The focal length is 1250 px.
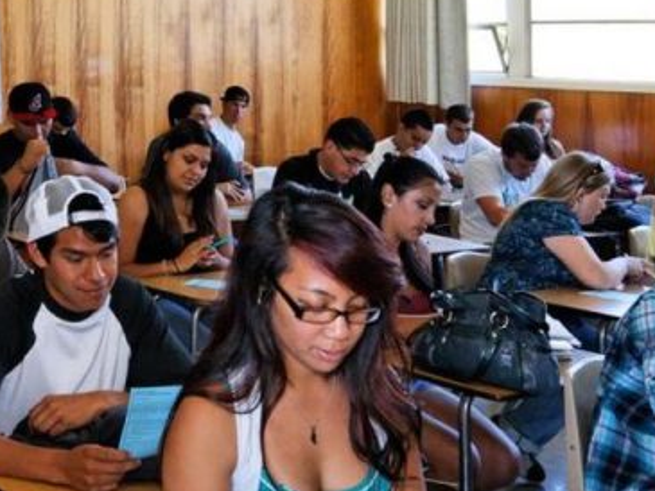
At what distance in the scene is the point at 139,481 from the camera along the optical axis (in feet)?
8.16

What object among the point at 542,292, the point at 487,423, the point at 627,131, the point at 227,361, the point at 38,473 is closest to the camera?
the point at 227,361

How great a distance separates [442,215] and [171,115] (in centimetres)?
187

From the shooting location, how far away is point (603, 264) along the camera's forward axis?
4795 millimetres

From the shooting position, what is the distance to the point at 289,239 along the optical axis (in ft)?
6.60

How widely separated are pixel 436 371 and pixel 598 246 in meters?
3.23

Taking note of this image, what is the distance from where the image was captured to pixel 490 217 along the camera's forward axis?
7.07 metres

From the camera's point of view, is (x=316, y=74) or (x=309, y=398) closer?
(x=309, y=398)

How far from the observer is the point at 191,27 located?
390 inches

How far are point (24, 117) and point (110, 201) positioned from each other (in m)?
3.86

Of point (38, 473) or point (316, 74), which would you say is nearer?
point (38, 473)

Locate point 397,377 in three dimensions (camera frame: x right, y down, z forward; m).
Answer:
(0.12, 0.23, 2.29)

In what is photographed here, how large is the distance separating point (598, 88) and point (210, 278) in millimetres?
6054

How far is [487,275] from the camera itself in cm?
483

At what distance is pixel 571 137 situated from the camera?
10.4 meters

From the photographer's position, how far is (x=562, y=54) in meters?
10.7

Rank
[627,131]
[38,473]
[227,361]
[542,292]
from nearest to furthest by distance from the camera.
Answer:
[227,361], [38,473], [542,292], [627,131]

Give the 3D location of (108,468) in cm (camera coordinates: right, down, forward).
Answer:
(-42, 42, 240)

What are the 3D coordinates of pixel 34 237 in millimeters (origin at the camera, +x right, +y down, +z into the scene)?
(-653, -17, 2766)

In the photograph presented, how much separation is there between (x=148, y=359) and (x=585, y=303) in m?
2.06

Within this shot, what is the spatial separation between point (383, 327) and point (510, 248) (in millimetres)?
2751

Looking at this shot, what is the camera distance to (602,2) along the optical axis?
33.8ft

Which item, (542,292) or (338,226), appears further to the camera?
(542,292)
